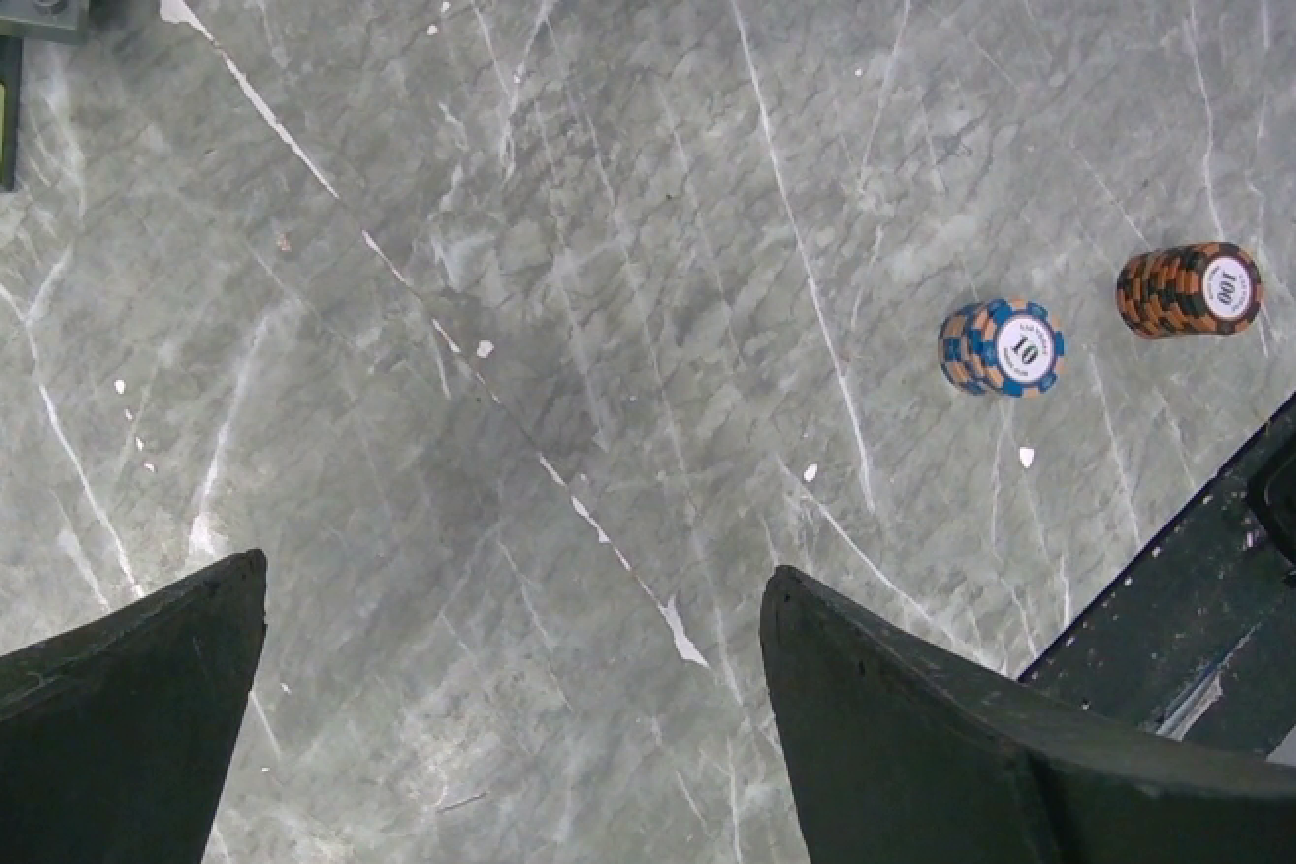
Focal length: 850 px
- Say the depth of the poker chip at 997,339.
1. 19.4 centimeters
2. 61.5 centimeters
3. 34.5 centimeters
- 3.
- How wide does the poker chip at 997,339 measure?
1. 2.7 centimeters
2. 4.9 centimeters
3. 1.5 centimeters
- 2.
